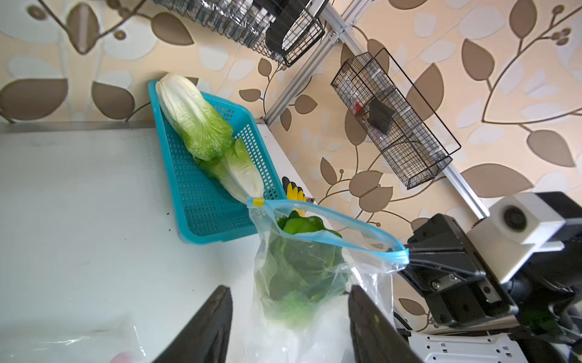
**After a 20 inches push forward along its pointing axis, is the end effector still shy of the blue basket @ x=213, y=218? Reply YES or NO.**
NO

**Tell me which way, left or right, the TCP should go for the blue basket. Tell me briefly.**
Left.

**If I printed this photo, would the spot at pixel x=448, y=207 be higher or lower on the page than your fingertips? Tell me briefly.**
In the photo, the spot at pixel x=448, y=207 appears higher than the fingertips.

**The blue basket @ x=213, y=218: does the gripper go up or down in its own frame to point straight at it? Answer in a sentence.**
Move the gripper down.

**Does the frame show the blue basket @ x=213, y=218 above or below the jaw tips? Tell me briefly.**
In the frame, the blue basket @ x=213, y=218 is above the jaw tips.

